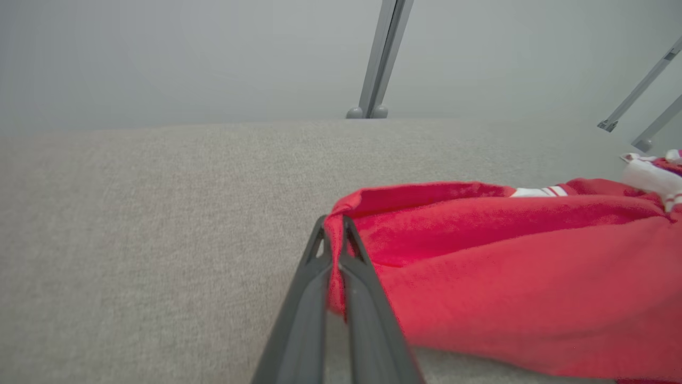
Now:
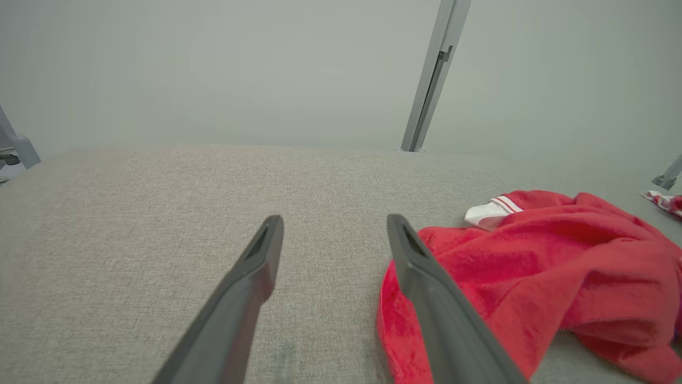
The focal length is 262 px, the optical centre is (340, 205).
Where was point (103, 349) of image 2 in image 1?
out of view
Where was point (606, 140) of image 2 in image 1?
[564, 86]
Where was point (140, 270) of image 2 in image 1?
out of view
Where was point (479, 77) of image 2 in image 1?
[446, 15]
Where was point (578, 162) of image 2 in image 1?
[536, 111]
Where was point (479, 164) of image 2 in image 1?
[463, 134]
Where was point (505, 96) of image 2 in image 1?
[473, 39]
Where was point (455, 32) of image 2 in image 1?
out of view
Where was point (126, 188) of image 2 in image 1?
out of view
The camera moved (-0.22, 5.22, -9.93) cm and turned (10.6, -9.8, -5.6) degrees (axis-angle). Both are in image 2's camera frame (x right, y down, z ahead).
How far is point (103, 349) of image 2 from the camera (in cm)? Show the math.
Same point in image 1: out of view, so can't triangulate
Depth by eye ≈ 14.6 cm
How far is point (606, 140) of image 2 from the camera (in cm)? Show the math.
Same point in image 1: (564, 86)
Lens distortion: too large to triangulate
Depth by eye ≈ 79.1 cm
